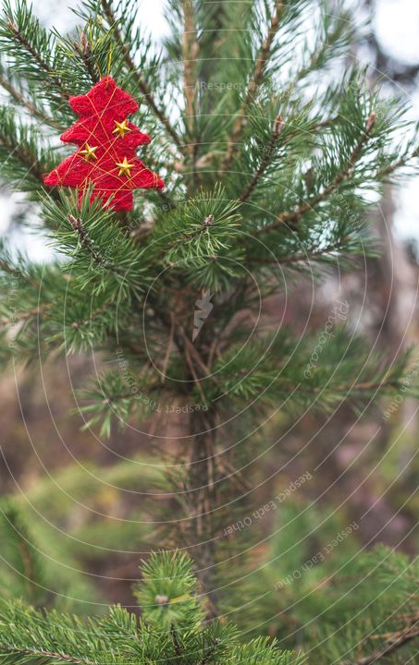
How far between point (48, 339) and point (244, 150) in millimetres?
215

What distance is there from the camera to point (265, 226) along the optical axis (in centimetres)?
48

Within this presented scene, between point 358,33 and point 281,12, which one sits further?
point 358,33

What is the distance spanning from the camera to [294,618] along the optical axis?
636 mm

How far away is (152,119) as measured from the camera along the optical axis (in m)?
0.46

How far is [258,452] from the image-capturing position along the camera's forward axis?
1.97 ft

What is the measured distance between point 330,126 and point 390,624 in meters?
0.47

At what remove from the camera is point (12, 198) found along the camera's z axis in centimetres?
68

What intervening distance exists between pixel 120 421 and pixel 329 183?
0.85 ft

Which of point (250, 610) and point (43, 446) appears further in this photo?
point (43, 446)

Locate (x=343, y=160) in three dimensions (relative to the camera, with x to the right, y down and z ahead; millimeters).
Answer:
(105, -135, 439)

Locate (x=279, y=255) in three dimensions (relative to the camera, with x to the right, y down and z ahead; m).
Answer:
(0.06, -0.07, 0.50)

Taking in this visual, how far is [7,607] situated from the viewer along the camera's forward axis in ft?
1.59

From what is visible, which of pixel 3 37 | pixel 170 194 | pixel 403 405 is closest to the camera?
pixel 3 37

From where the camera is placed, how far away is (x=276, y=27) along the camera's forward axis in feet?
1.47

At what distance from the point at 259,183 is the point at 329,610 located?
19.3 inches

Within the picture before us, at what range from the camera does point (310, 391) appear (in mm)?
524

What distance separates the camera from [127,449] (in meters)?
1.99

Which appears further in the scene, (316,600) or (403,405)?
(403,405)

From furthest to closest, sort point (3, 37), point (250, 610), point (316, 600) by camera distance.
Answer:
point (316, 600)
point (250, 610)
point (3, 37)

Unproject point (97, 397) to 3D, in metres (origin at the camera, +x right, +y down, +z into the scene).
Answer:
(-0.09, 0.05, 0.46)

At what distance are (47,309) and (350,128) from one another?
11.3 inches

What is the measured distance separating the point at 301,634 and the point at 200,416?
294mm
